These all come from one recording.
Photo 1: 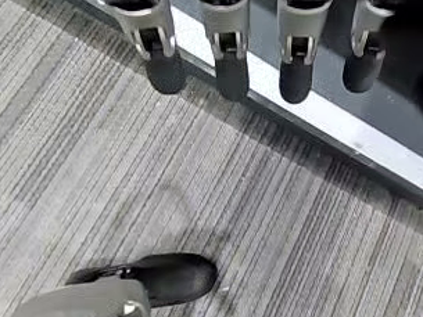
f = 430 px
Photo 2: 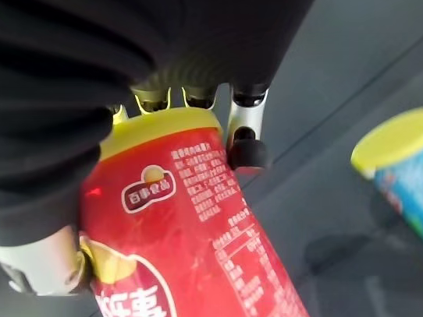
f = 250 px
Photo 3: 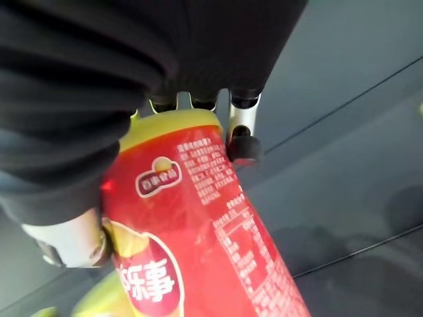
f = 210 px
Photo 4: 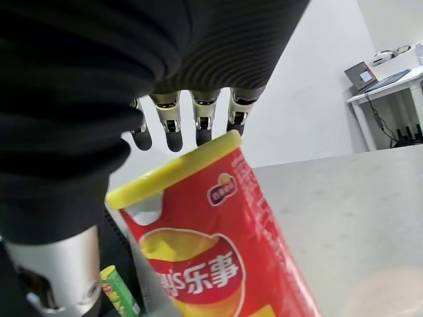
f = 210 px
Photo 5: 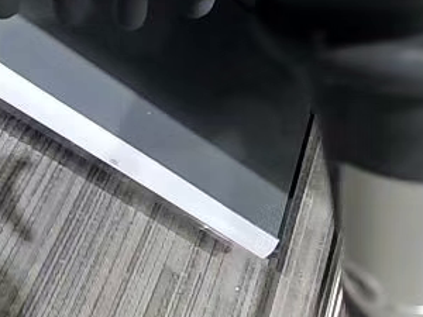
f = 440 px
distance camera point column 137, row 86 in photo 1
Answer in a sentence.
It's about 66.7 cm away.
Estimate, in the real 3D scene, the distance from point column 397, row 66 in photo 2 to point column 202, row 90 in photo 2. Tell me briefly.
Best guess: 34.3 cm.
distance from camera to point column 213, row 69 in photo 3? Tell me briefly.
Roughly 7.7 cm from the viewpoint.
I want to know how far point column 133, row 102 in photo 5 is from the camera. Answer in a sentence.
It's 54.5 cm away.
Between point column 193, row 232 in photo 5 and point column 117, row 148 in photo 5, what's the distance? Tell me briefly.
Looks like 27.4 cm.
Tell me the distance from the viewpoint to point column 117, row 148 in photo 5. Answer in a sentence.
It's 52.4 cm away.
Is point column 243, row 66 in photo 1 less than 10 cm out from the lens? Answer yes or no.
No.
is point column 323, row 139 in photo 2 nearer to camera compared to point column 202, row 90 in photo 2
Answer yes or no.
No.
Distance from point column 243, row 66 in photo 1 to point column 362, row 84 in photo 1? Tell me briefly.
Estimated: 5.3 cm.
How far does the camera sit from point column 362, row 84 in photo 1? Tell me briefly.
Roughly 18.4 cm from the viewpoint.
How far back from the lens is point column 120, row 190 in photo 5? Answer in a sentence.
I'd estimate 68.5 cm.
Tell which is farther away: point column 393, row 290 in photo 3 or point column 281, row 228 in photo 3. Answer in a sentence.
Point column 281, row 228 in photo 3 is farther.
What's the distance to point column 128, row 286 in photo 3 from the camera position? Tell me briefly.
About 8.7 cm from the camera.
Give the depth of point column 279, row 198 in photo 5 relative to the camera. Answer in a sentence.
Point column 279, row 198 in photo 5 sits about 65.2 cm away.
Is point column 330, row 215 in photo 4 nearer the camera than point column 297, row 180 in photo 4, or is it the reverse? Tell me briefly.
Looks like point column 330, row 215 in photo 4.
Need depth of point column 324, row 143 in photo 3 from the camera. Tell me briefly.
Roughly 29.5 cm from the viewpoint.
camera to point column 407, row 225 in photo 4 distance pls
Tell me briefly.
28.0 cm from the camera.
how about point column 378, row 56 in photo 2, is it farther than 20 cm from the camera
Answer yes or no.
Yes.
